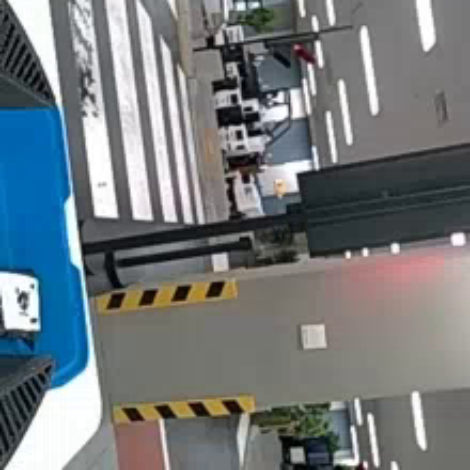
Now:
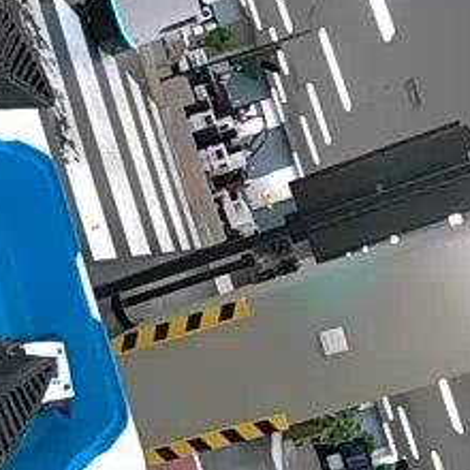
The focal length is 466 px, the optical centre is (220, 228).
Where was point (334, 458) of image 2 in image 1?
[297, 451]
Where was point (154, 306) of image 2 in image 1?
[147, 272]
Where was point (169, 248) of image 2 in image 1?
[172, 219]
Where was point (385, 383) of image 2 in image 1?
[358, 386]
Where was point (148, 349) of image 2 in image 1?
[131, 312]
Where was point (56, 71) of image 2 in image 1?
[89, 22]
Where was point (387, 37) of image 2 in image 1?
[427, 47]
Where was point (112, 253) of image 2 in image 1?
[114, 212]
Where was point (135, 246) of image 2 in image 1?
[138, 210]
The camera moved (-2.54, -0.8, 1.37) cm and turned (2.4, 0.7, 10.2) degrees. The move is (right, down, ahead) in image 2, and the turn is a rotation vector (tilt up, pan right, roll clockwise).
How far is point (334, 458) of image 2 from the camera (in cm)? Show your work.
Match in image 1: (297, 451)
Lens distortion: small
Without the rotation = (297, 451) rotated by (-2.4, -0.7, -10.2) degrees = (333, 458)
Parallax in x = 333 - 334 = -1 px, too small to triangulate
Estimated depth ≈ 849.3 cm
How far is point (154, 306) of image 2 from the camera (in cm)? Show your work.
Match in image 1: (147, 272)
Lens distortion: small
Without the rotation = (147, 272) rotated by (-2.4, -0.7, -10.2) degrees = (152, 305)
Parallax in x = 152 - 154 = -2 px, too small to triangulate
Estimated depth ≈ 364.5 cm
